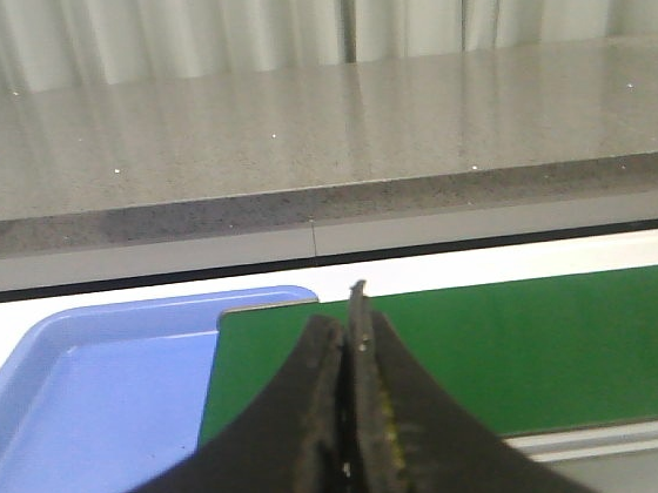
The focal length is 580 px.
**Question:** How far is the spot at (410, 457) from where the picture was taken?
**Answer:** 2.5 inches

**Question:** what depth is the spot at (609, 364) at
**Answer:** 14.0 inches

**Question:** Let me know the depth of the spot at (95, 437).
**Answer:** 16.9 inches

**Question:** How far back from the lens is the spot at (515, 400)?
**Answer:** 13.3 inches

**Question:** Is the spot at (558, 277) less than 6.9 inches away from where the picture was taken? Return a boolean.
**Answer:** false

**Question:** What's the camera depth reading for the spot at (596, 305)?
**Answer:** 15.9 inches

